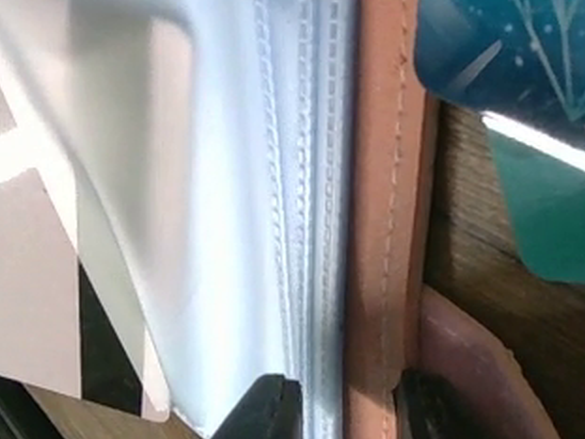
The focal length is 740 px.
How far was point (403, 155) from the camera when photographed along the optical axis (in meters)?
0.080

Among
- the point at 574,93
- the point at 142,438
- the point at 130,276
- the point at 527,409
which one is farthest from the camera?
the point at 142,438

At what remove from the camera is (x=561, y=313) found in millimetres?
76

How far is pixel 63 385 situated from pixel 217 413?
3.8 cm

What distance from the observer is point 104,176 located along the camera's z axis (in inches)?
4.88

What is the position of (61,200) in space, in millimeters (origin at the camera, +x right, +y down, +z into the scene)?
(-40, -4, 131)

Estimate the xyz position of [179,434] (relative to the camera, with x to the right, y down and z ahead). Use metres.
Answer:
(-0.026, 0.050, 0.181)

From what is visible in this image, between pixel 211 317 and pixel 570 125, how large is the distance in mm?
72

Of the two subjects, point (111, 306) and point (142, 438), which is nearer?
point (111, 306)

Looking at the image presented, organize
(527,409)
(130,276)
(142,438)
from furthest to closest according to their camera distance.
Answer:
1. (142,438)
2. (130,276)
3. (527,409)

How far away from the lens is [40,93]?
0.391ft

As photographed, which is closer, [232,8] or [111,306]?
[232,8]

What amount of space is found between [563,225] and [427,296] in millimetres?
23

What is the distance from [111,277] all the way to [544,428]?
82 millimetres

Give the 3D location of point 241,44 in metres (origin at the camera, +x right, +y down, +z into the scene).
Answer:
(-0.006, -0.021, 0.087)

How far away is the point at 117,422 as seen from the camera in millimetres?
216

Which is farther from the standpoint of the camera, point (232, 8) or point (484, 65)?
point (232, 8)

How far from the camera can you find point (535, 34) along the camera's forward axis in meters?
0.060

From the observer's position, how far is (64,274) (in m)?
0.138

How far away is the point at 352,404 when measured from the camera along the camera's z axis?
10.3cm

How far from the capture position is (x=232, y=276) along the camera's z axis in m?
0.110

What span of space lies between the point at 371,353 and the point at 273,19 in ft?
0.144
